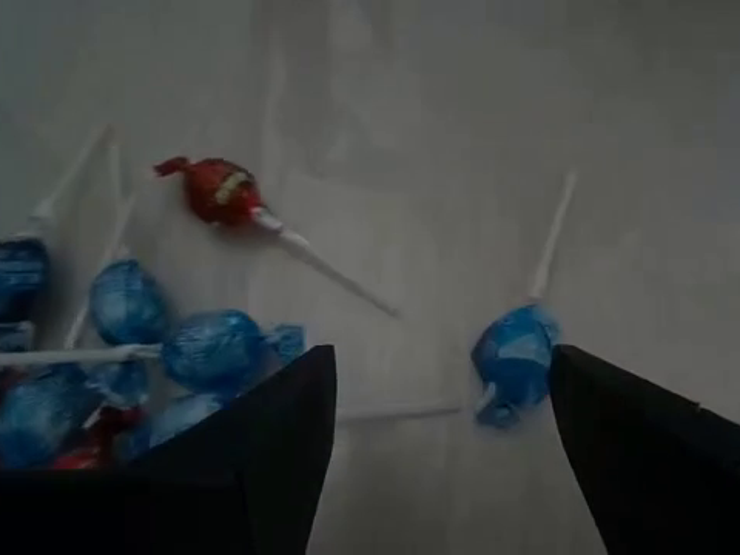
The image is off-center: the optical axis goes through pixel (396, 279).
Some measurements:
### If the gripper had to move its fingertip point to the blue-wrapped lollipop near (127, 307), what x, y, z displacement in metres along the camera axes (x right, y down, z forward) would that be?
-0.086, -0.011, 0.028

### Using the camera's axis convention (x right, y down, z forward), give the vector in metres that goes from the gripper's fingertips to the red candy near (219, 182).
-0.066, -0.048, 0.045

